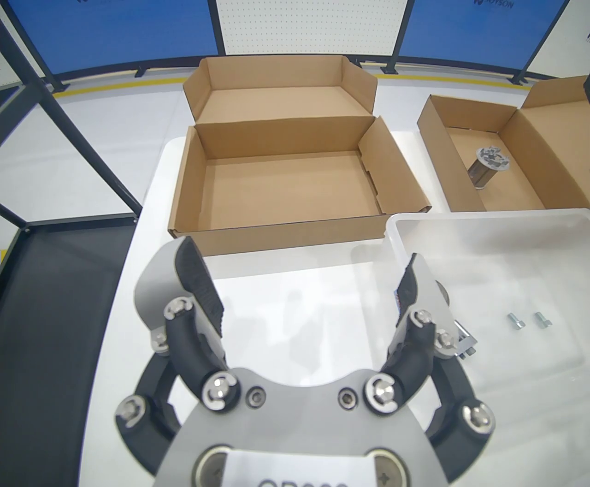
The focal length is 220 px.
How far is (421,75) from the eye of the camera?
1732 mm

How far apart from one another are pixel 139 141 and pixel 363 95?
1.330 m

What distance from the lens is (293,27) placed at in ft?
4.565

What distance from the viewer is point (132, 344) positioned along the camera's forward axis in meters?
0.256

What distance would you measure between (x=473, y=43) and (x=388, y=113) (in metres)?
1.135

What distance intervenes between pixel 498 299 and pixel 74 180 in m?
1.679

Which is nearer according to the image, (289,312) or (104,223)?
(289,312)

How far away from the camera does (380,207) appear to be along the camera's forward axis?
0.355 metres

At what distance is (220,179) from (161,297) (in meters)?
0.325

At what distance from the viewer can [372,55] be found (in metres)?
1.610

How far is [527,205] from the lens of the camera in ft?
1.227

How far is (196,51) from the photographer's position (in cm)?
140.5

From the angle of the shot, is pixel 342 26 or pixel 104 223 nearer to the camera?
pixel 104 223

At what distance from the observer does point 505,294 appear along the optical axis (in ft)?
0.969

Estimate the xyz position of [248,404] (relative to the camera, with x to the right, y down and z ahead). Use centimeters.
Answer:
(-1.3, 4.6, 6.2)

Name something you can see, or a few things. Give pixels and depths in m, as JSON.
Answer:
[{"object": "tray", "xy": [483, 231], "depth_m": 0.272}]

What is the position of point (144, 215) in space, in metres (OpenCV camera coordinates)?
(-0.231, -0.047, 0.339)

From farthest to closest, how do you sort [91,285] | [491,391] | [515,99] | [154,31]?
[515,99] > [154,31] > [91,285] > [491,391]
